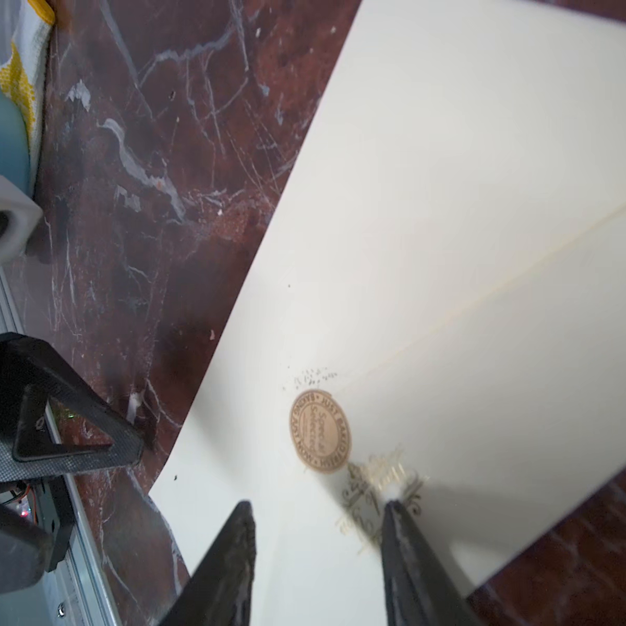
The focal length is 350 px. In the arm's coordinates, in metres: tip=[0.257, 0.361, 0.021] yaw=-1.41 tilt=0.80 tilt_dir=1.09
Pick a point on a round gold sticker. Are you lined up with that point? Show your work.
Round gold sticker: at (319, 426)
Going straight down, the gripper lands at: (349, 495)
Error right in the image ≈ -0.011 m
Error up in the image ≈ 0.017 m
Image right, in the arm's axes = (cos(yaw), sin(yaw)) = (cos(-1.41), sin(-1.41)) = (0.160, -0.987)
Image up, in the arm's axes = (-sin(yaw), cos(yaw)) = (0.987, 0.160)
Move = error right · image right + error up · image up = -0.011 · (0.160, -0.987) + 0.017 · (0.987, 0.160) = (0.015, 0.014) m
New position = tip + move = (0.257, 0.361) + (0.015, 0.014) = (0.272, 0.375) m
Distance to move = √(0.015² + 0.014²) = 0.021 m
Lined up (within 0.02 m)? 0.021 ≥ 0.02, so no
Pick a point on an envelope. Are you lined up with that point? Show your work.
Envelope: at (545, 240)
Going straight down, the gripper lands at: (349, 495)
Error right in the image ≈ 0.049 m
Error up in the image ≈ 0.066 m
Image right, in the arm's axes = (cos(yaw), sin(yaw)) = (cos(-1.41), sin(-1.41)) = (0.160, -0.987)
Image up, in the arm's axes = (-sin(yaw), cos(yaw)) = (0.987, 0.160)
Move = error right · image right + error up · image up = 0.049 · (0.160, -0.987) + 0.066 · (0.987, 0.160) = (0.073, -0.038) m
New position = tip + move = (0.257, 0.361) + (0.073, -0.038) = (0.330, 0.323) m
Distance to move = √(0.073² + (-0.038)²) = 0.082 m
Lined up (within 0.02 m)? 0.082 ≥ 0.02, so no
